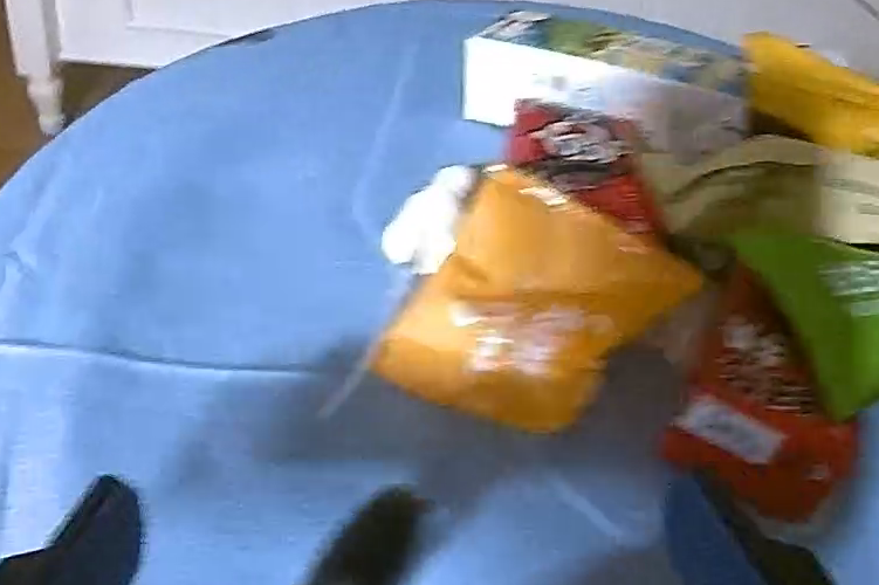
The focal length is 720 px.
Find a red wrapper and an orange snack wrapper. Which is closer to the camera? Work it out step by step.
Red wrapper: pixel (755, 426), depth ≈ 16.1 cm
Orange snack wrapper: pixel (547, 283), depth ≈ 18.5 cm
Depths: 16.1 < 18.5
Closer to the camera: red wrapper
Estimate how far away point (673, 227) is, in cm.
21.6
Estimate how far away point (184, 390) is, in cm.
18.1
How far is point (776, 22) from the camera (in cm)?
93.9
